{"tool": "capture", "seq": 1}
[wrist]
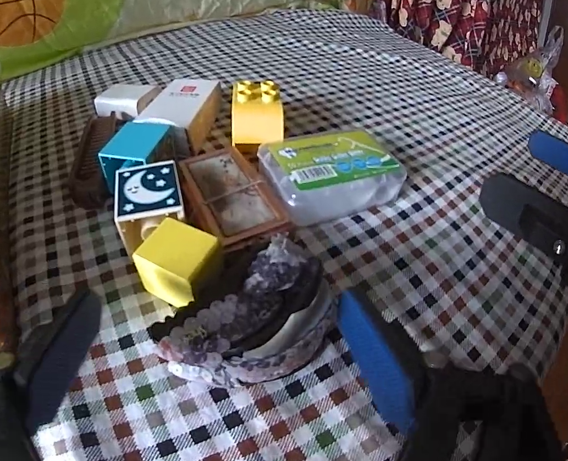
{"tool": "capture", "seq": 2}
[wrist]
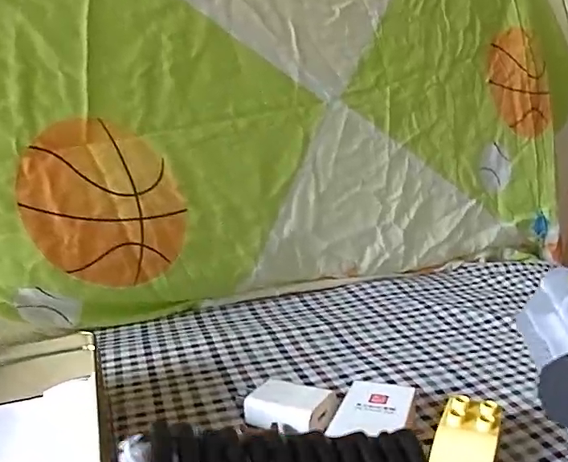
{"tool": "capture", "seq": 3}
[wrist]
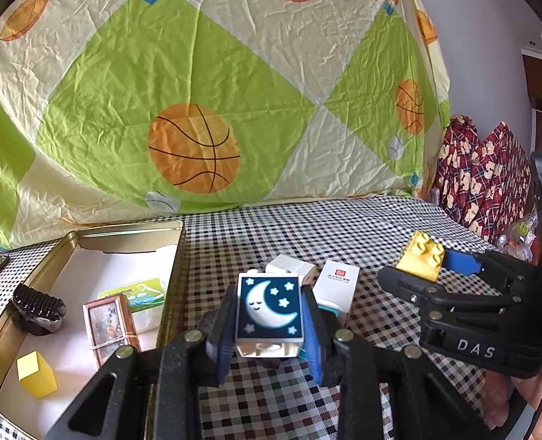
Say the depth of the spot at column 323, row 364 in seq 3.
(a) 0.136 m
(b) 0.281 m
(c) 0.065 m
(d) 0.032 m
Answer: (c) 0.065 m
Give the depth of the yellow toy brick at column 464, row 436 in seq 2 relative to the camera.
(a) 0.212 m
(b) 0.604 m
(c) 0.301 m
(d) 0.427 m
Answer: (a) 0.212 m
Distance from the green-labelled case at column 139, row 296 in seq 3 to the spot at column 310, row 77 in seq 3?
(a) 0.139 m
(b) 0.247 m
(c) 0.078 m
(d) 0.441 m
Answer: (d) 0.441 m
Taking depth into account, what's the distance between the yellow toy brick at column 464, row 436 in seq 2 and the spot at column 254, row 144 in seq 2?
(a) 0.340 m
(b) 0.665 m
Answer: (a) 0.340 m
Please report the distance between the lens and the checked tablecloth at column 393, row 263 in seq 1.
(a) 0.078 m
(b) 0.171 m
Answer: (b) 0.171 m
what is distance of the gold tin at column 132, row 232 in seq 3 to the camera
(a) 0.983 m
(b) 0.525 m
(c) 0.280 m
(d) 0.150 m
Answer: (c) 0.280 m
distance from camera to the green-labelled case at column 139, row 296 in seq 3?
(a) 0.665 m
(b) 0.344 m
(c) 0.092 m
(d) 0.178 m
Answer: (d) 0.178 m
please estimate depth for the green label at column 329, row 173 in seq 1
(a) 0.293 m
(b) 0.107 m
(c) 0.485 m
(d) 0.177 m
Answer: (d) 0.177 m
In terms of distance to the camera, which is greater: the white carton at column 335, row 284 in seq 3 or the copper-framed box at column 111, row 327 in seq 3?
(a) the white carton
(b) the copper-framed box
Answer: (a) the white carton
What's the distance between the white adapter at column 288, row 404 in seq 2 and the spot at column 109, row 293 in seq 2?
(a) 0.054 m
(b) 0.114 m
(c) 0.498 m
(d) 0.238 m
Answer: (d) 0.238 m
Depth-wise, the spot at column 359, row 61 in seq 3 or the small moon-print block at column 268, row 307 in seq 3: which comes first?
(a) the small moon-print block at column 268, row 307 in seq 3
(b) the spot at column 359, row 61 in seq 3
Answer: (a) the small moon-print block at column 268, row 307 in seq 3
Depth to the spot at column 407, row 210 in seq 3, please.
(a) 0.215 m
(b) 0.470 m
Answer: (b) 0.470 m
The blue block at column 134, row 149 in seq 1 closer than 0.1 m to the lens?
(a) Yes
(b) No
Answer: (b) No
